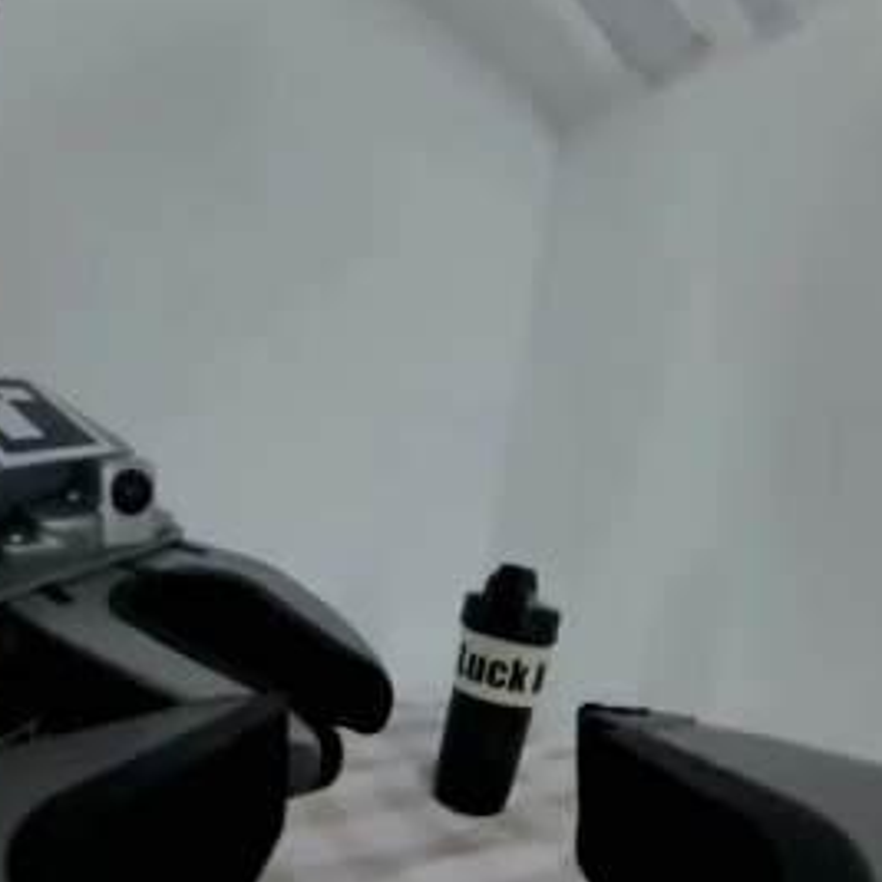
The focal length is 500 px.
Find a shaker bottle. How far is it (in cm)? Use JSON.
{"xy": [493, 685], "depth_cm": 38.0}
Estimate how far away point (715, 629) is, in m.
0.496
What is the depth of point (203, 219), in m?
0.550
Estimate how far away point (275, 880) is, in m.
0.242
